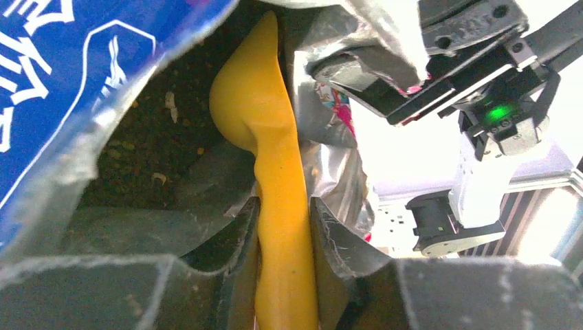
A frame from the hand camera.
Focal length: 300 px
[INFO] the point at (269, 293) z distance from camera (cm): 10
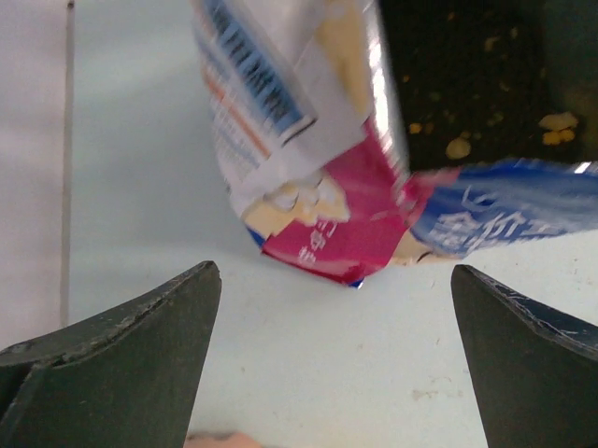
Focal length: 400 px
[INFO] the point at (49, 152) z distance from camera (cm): 56
